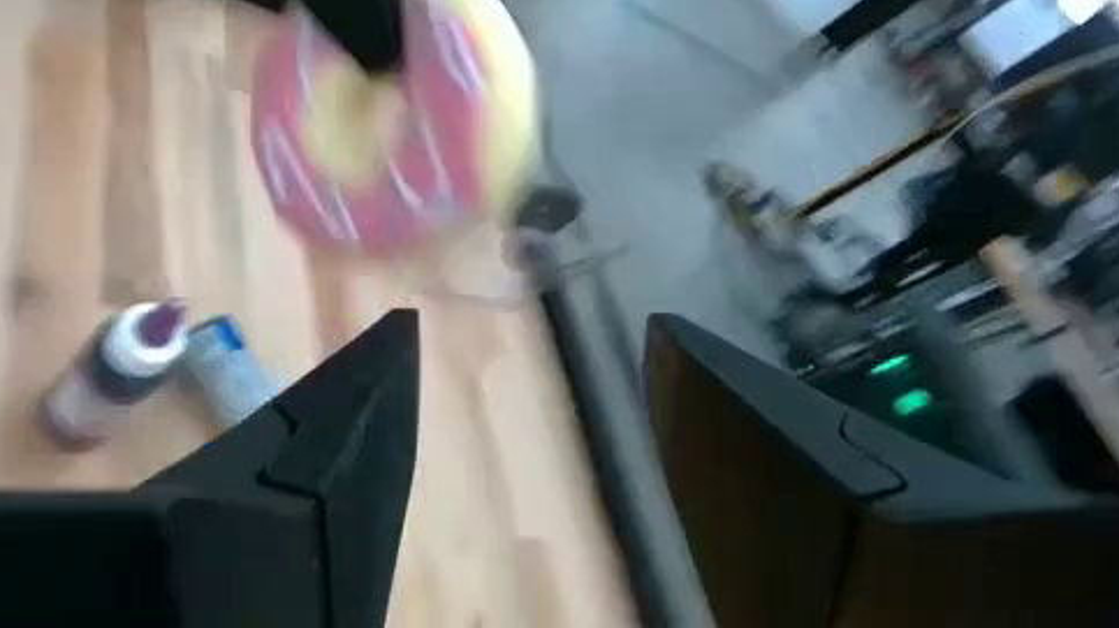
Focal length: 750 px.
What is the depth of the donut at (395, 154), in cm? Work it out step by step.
True size: about 7.9 cm
Edge pixels: (253, 145), (527, 51)
Size in the image = sqrt((527 - 253)^2 + (145 - 51)^2) = 290 px
Distance from the camera = focal length * true size / size in the image = 750 * 7.9 / 290 = 20.4 cm
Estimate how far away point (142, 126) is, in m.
0.479
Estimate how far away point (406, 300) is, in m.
0.548
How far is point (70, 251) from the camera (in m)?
0.402
